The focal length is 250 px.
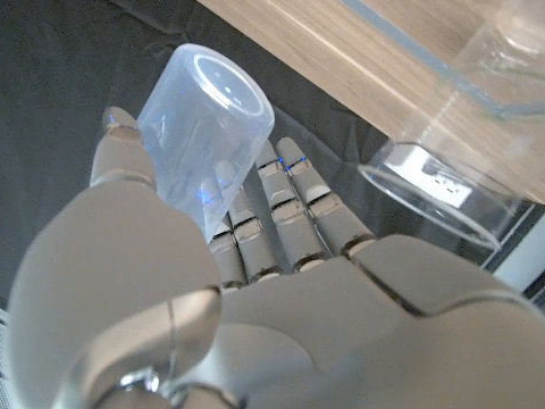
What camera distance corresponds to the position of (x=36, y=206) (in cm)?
53.8

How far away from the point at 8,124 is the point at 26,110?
5.9cm

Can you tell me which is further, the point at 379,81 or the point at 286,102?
the point at 286,102

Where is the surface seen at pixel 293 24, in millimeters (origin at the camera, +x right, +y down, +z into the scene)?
(25, -225, 359)

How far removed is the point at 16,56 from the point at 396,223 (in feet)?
2.89

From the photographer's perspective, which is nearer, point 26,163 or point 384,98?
point 384,98

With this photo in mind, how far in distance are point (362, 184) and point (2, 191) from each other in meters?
0.85

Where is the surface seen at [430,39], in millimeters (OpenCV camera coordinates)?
(137, -135, 253)

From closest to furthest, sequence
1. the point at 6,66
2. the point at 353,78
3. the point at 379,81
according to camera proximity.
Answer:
the point at 379,81
the point at 353,78
the point at 6,66

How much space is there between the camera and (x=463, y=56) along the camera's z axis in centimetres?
25.1

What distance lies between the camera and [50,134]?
505 millimetres

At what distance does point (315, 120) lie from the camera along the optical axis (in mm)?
540

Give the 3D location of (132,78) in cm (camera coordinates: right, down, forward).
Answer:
(-29.1, -23.9, 49.1)

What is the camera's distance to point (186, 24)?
1.562 ft

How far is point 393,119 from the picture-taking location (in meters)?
0.47

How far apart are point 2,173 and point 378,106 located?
82.6cm

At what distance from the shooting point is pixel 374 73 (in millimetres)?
363

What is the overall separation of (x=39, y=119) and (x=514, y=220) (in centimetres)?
103.9

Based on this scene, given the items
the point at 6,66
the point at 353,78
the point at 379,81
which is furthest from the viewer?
the point at 6,66

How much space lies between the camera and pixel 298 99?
0.53 meters

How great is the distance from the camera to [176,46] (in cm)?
48.2

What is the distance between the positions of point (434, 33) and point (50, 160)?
70.6 centimetres
